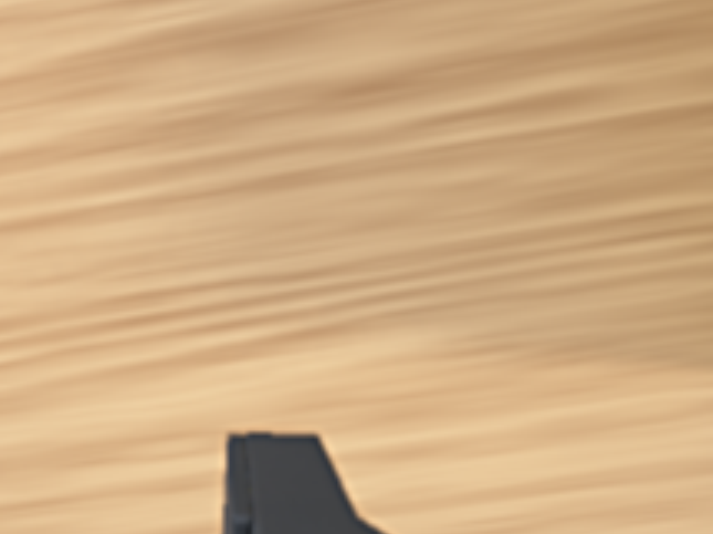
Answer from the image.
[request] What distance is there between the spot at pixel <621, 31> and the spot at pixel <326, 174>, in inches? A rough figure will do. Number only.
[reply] 2
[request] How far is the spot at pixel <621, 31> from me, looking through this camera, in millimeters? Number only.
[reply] 139
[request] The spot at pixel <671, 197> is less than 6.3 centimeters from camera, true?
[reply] no
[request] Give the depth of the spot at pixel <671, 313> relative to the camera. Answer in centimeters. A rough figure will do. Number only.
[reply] 16
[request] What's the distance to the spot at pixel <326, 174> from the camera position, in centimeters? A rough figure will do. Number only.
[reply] 14
